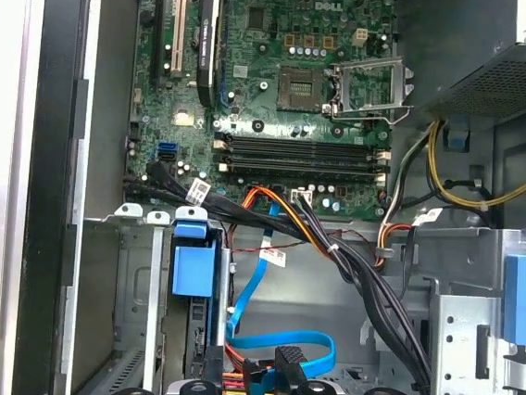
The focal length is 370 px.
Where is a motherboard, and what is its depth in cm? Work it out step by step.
Pixel: (246, 80)
Opposite edges: (132, 91), (388, 108)
Size in pixels = √((388 - 132)² + (108 - 91)²) = 257 px
Actual size ≈ 23.3 cm
Depth = focal length · actual size / size in pixels = 370 · 23.3 / 257 = 33.5 cm
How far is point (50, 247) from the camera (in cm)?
18.2
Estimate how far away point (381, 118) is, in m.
0.329
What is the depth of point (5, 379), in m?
0.351
